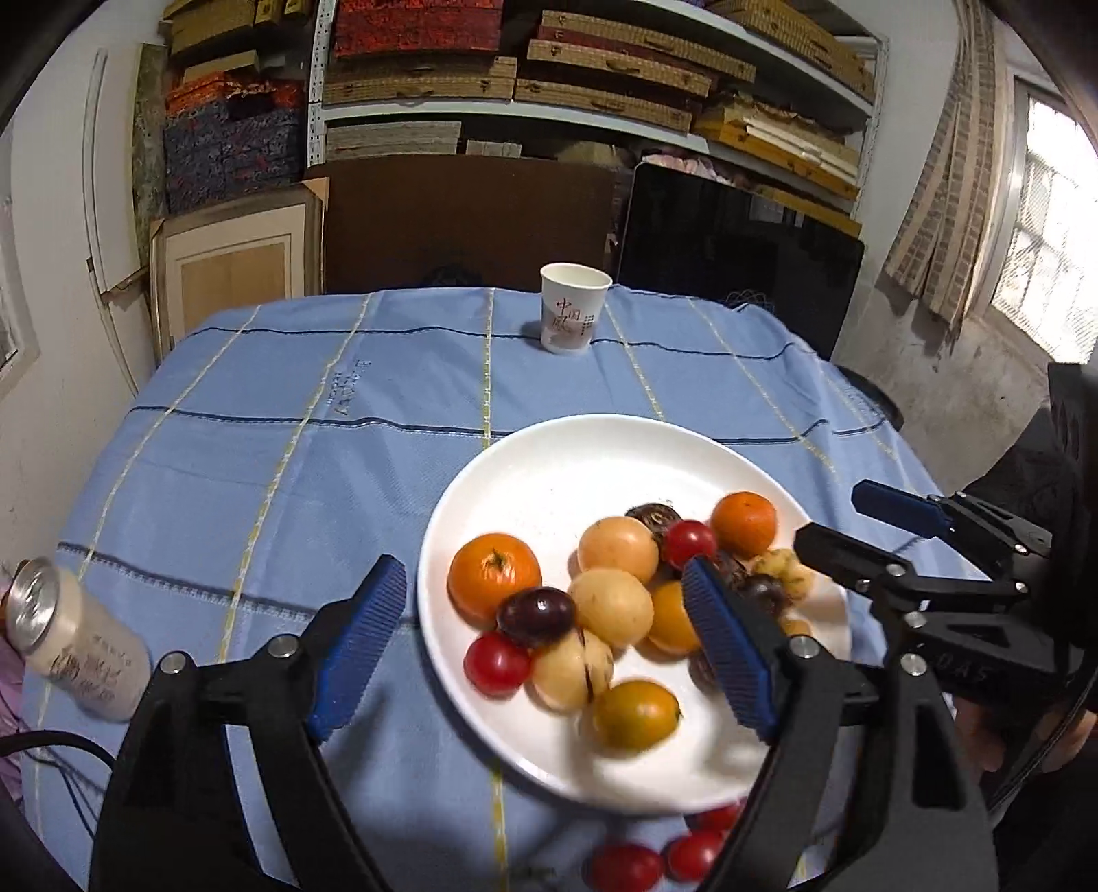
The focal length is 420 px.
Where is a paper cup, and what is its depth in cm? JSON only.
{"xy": [573, 316], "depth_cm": 40.4}
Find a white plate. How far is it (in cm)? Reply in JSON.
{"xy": [549, 473], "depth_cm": 28.0}
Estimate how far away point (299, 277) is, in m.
0.974
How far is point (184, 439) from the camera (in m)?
0.268
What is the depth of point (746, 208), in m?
1.045
